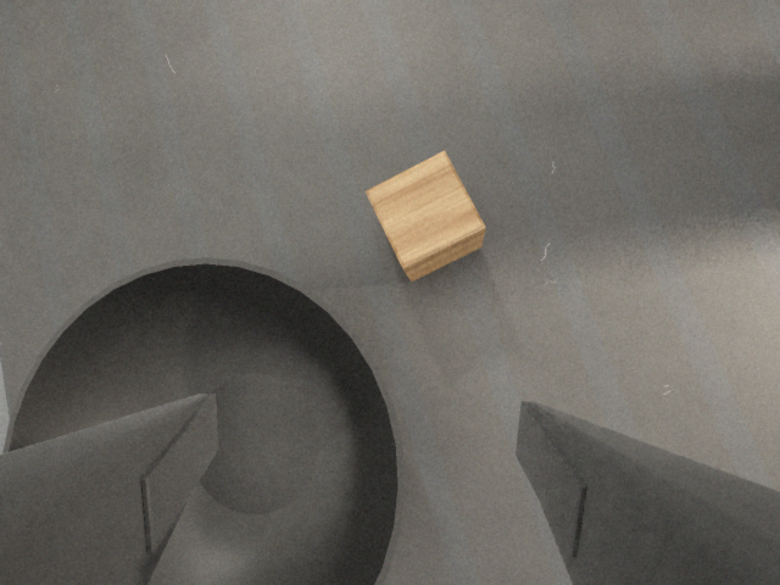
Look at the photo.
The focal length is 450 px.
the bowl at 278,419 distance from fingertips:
7 inches.
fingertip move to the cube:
1 inch right, 2 inches up, 5 inches forward.
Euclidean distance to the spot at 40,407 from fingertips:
8 inches.
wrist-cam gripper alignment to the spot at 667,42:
7 inches right, 5 inches up.
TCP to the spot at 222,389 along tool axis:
6 inches.
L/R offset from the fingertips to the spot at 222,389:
4 inches left.
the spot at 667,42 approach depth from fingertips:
7 inches.
